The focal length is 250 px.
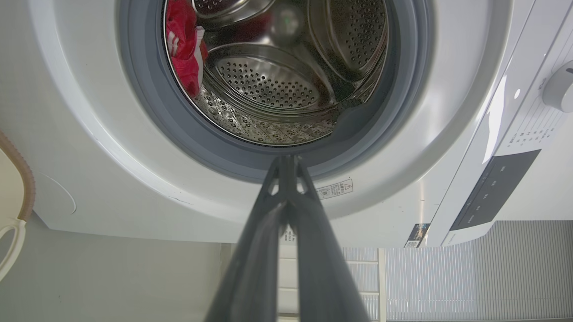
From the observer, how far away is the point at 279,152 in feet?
1.30

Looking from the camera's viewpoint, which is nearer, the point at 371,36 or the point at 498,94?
the point at 498,94

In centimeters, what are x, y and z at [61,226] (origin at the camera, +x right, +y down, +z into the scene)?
(-42.1, 12.4, 45.5)

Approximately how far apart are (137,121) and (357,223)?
0.35 metres

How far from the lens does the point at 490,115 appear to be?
271 millimetres

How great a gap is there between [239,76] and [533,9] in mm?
602

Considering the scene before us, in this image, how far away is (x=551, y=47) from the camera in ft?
0.74

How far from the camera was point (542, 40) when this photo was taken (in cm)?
22.1

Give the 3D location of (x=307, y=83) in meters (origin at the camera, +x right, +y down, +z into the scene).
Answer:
(0.059, -0.217, 0.675)

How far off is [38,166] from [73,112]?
14.2cm

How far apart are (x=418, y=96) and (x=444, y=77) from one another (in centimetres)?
3.3

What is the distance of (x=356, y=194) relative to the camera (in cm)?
37.8

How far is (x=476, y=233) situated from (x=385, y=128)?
28.1 centimetres

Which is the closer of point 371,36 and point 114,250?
point 371,36

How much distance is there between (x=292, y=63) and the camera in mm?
641

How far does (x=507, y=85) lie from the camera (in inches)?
9.84

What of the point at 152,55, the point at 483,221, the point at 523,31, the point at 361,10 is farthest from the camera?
the point at 361,10

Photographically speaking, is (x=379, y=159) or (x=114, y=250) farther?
(x=114, y=250)

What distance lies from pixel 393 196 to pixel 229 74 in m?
0.53

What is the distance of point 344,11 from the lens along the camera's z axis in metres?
0.55

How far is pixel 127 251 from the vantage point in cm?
74.1

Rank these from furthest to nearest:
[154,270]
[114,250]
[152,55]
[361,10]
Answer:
[154,270] → [114,250] → [361,10] → [152,55]

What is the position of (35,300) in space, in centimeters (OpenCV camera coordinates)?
(-49.4, 27.6, 47.1)
